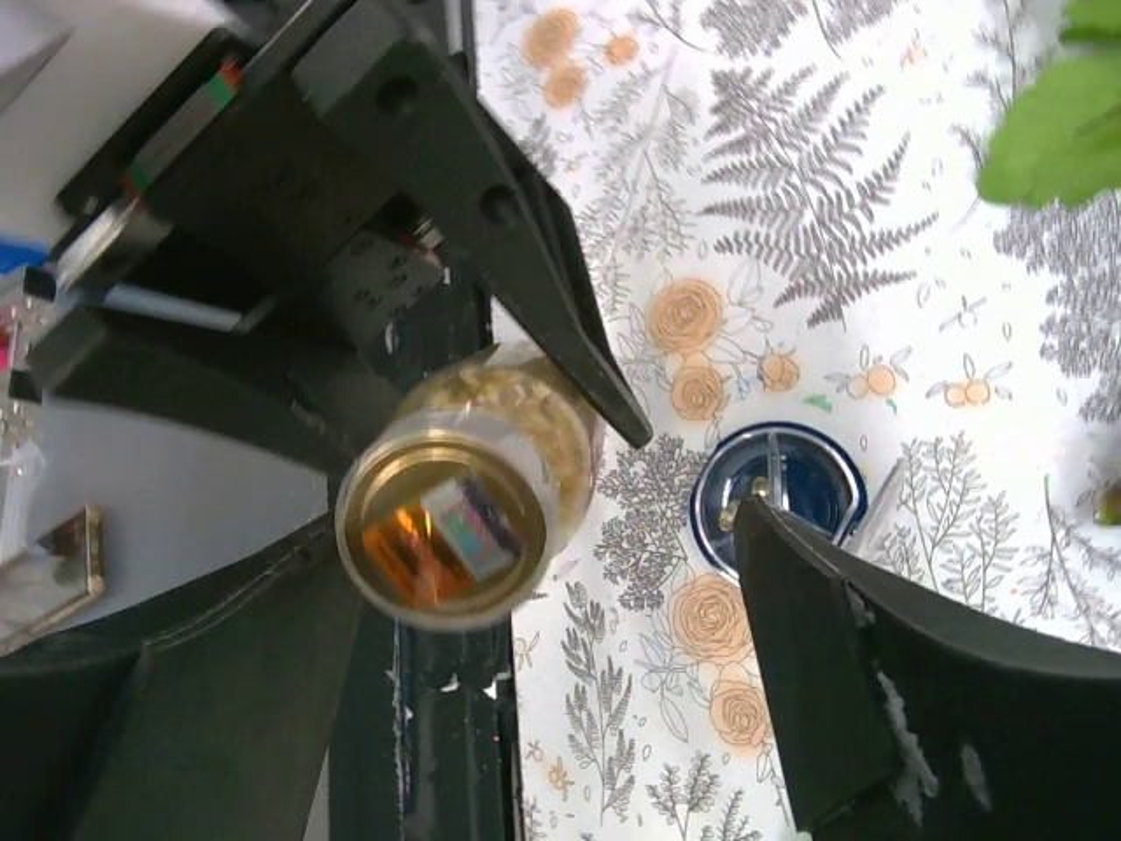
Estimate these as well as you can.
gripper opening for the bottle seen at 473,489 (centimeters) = 3.9
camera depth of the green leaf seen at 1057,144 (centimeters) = 27.5
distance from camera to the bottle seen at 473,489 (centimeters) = 12.2
